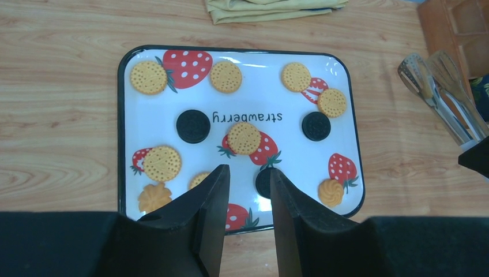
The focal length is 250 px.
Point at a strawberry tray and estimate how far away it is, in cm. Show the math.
Position in the image: (262, 104)
Opposite edges: (118, 139), (357, 139)
Size in the image = 357 − 118 = 239 px
Real size ≈ 36.0 cm
Depth = focal length × real size ÷ size in the image = 250 × 36.0 ÷ 239 = 37.7 cm
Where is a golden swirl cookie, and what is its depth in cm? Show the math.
Position in the image: (331, 190)
Opposite edges: (318, 193), (343, 193)
Size in the image = 343 − 318 = 25 px
Real size ≈ 3.9 cm
Depth = focal length × real size ÷ size in the image = 250 × 3.9 ÷ 25 = 39.0 cm
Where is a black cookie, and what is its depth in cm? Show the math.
Position in the image: (192, 121)
Opposite edges: (176, 126), (210, 126)
Size in the image = 210 − 176 = 34 px
Real size ≈ 4.6 cm
Depth = focal length × real size ÷ size in the image = 250 × 4.6 ÷ 34 = 33.8 cm
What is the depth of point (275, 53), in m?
0.40
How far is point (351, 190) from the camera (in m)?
0.39
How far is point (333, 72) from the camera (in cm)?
41.6
